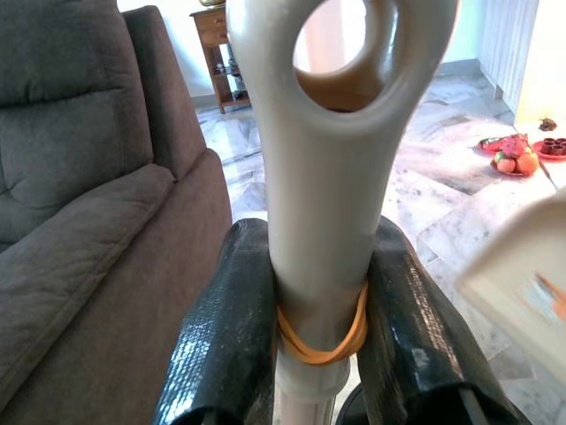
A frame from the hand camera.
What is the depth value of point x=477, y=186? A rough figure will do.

146 centimetres.

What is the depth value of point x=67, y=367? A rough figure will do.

54 centimetres.

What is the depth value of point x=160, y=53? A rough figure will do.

86 centimetres.

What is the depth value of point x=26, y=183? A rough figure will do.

85 centimetres.

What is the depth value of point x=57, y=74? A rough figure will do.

78 centimetres.

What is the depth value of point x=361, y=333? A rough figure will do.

7 centimetres.

